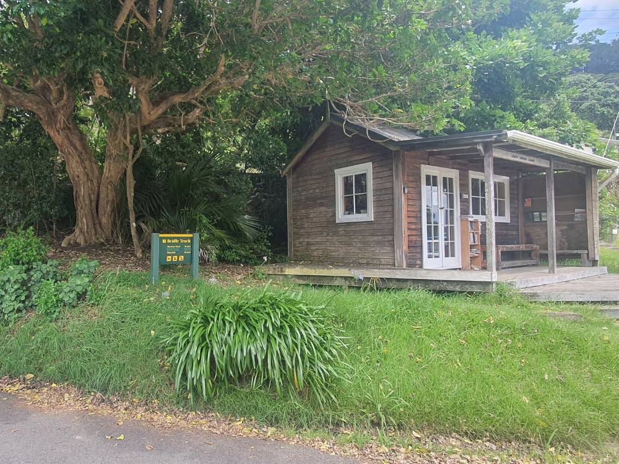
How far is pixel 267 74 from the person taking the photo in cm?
659

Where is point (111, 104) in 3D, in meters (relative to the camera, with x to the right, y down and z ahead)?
(-3.10, -2.00, 6.72)

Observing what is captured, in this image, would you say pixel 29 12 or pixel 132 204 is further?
pixel 132 204

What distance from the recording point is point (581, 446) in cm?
343

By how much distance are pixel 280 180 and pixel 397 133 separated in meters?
4.15

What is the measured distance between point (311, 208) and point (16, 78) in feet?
19.5

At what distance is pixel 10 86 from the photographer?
25.3 ft

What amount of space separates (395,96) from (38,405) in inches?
282

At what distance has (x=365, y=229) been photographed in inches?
337

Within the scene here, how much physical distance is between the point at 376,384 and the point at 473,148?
17.3 feet

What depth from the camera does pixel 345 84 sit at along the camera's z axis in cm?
695

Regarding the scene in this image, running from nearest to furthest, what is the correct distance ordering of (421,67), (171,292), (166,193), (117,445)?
(117,445), (171,292), (421,67), (166,193)

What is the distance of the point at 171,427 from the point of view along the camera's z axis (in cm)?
376

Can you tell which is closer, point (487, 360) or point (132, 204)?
point (487, 360)

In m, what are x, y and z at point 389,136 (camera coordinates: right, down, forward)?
(1.47, -1.76, 7.86)

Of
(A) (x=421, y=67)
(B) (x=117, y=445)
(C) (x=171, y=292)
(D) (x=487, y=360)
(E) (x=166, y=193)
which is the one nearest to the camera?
(B) (x=117, y=445)

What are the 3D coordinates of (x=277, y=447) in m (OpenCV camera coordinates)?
(-0.26, 1.74, 3.45)

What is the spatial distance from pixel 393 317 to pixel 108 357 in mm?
3210

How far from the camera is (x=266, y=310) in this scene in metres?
4.28

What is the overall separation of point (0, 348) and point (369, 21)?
643cm

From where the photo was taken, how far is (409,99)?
27.2 ft

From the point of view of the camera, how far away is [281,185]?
39.0ft
